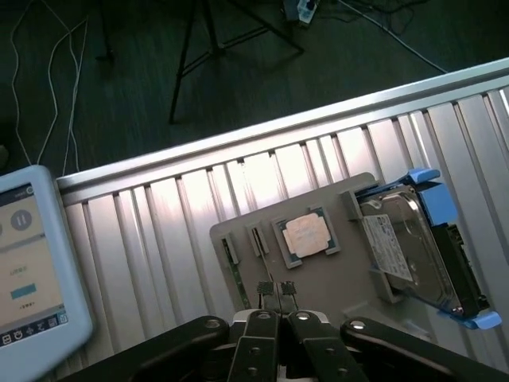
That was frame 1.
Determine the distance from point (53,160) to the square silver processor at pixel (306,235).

1.24 m

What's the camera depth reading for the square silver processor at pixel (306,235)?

0.35 m

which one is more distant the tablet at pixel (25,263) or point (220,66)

point (220,66)

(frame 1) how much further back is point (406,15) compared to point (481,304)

1.06 m

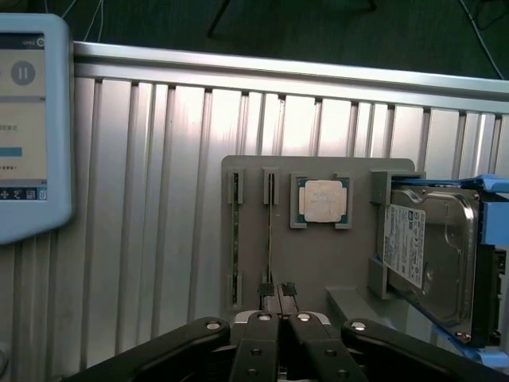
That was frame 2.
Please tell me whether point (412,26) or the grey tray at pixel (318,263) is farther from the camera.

point (412,26)

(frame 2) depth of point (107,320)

0.35 m

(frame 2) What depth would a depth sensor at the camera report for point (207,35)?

1.12 m

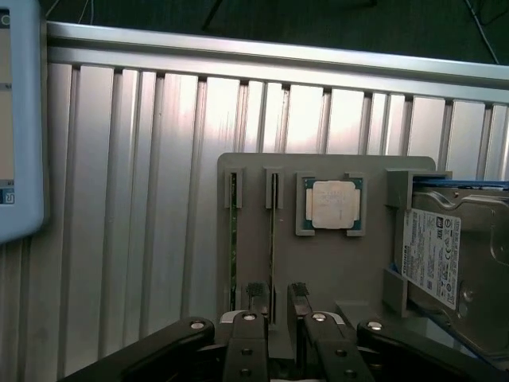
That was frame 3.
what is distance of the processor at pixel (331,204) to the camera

0.28 m

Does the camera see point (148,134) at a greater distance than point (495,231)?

yep

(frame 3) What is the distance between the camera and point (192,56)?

0.30 m

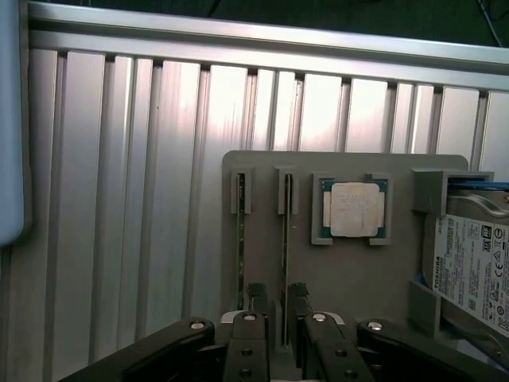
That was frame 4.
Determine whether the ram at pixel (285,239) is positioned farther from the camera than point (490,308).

yep

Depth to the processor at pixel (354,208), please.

0.25 m

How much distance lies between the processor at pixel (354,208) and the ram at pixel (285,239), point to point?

0.06 m

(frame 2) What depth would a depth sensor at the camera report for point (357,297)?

0.32 m

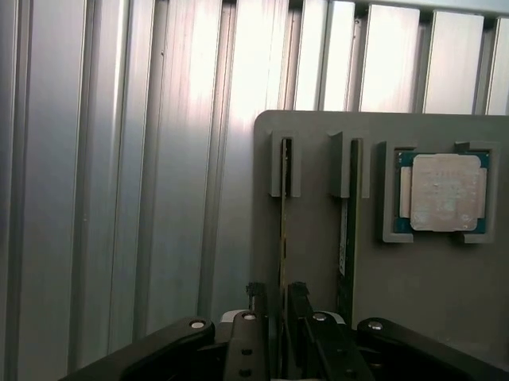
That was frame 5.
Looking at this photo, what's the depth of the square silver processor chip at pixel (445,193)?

0.17 m

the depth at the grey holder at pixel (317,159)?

0.18 m

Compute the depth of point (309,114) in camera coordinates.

0.18 m

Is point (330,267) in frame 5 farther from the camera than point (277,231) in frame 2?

nope

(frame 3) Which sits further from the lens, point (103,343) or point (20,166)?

point (103,343)

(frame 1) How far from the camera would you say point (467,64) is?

1.24 m

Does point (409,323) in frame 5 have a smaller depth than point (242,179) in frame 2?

yep

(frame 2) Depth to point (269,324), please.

0.10 m

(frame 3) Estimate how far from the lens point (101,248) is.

0.30 m

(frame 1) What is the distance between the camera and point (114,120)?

1.24 m

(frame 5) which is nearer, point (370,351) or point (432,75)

point (370,351)

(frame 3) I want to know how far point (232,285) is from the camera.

0.29 m

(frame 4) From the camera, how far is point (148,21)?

0.26 m

